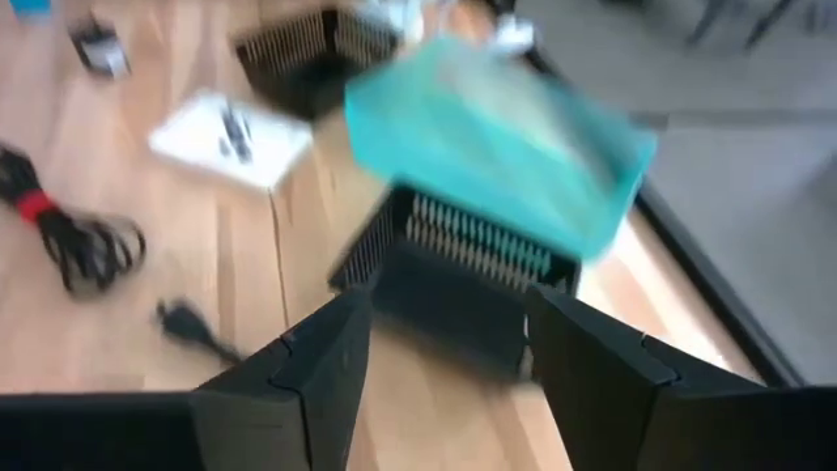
lateral delta fingertips to the teal bin near <468, 128> 4.8 cm right
Distance the end effector must still advance to draw even with the teal bin near <468, 128>? 39.8 cm
